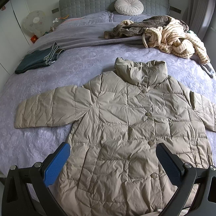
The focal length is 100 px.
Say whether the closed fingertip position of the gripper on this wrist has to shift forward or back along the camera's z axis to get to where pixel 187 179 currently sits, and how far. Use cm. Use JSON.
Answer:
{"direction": "back", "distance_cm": 8.8}

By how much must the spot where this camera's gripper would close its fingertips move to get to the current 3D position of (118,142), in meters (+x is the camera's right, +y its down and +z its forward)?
(0.025, 0.058, 0.151)

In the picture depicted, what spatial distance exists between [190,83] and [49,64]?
0.82m

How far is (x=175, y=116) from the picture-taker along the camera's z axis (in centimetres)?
30.2

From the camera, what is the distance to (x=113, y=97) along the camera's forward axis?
367 mm

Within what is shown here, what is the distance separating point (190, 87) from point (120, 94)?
1.215 ft

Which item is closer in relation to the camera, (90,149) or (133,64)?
(90,149)

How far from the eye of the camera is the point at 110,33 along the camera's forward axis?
0.57 m

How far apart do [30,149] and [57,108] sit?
20.8cm

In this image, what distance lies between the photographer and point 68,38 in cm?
63.7

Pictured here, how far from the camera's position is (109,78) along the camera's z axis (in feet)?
1.26

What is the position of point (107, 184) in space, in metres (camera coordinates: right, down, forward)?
(-0.004, 0.200, 0.213)

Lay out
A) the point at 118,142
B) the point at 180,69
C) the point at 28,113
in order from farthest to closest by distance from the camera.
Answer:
the point at 180,69 > the point at 28,113 > the point at 118,142

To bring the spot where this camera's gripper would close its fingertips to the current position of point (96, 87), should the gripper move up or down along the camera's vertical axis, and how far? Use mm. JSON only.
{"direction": "up", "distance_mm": 117}

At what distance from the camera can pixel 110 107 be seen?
0.35m

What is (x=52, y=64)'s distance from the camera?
532 millimetres

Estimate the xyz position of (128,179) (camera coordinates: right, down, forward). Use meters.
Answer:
(0.051, 0.185, 0.215)

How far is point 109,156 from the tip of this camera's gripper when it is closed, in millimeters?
161

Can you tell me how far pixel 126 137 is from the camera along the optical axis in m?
0.29

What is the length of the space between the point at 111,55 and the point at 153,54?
26.0cm

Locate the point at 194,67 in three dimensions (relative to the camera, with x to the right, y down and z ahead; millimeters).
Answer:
(561, -280, 453)

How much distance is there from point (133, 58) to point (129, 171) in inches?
20.09

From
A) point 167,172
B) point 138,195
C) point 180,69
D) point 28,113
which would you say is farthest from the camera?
point 180,69

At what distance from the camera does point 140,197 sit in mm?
175

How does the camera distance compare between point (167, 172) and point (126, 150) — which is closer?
point (167, 172)

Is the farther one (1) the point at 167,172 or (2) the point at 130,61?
(2) the point at 130,61

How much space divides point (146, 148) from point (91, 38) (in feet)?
2.41
